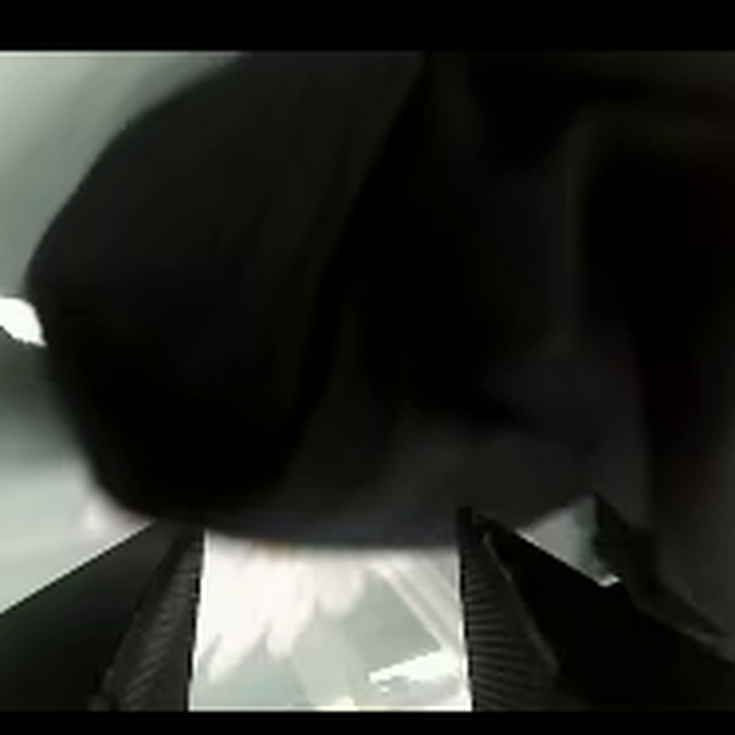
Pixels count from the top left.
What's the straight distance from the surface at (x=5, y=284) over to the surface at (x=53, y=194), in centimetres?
1.5 cm
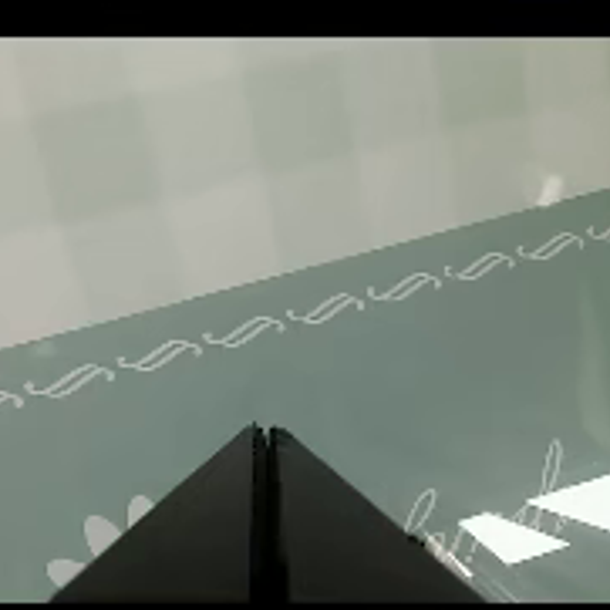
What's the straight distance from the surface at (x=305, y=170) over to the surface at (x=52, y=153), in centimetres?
9.6 cm
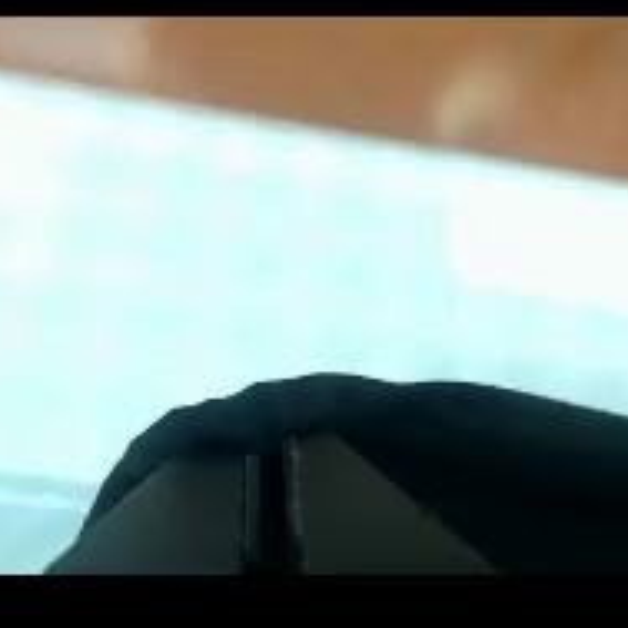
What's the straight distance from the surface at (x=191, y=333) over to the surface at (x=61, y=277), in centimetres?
11.1 cm
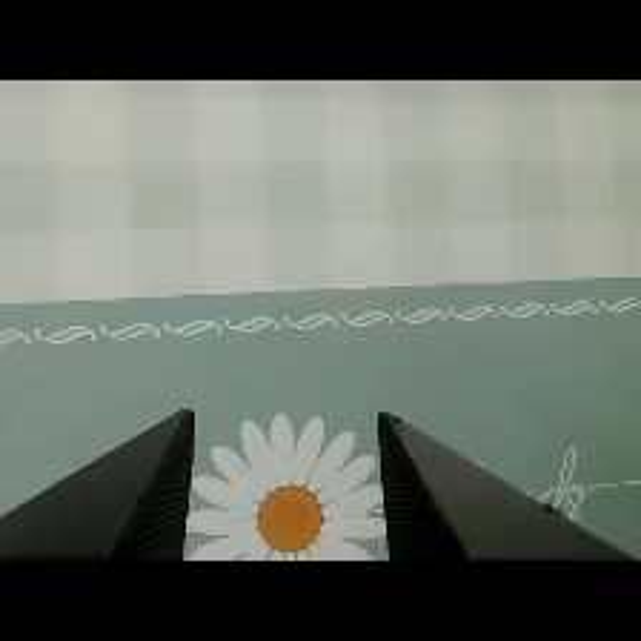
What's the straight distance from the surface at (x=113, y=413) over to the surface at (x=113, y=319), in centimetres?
5.3 cm
